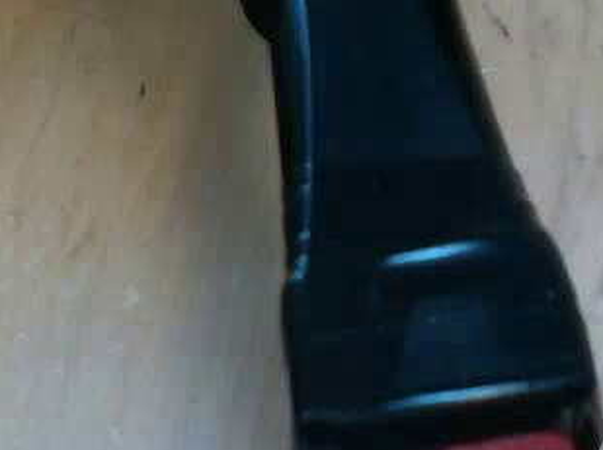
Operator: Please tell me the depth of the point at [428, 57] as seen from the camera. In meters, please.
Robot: The camera is 0.123 m from the point at [428, 57].
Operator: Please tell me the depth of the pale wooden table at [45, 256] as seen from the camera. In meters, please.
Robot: The camera is 0.257 m from the pale wooden table at [45, 256].
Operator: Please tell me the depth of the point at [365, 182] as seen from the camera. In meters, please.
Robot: The camera is 0.112 m from the point at [365, 182].
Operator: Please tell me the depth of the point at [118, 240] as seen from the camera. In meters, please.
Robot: The camera is 0.258 m from the point at [118, 240].
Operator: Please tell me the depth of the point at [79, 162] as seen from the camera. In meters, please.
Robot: The camera is 0.270 m from the point at [79, 162].
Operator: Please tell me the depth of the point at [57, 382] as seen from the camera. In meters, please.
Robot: The camera is 0.241 m from the point at [57, 382].
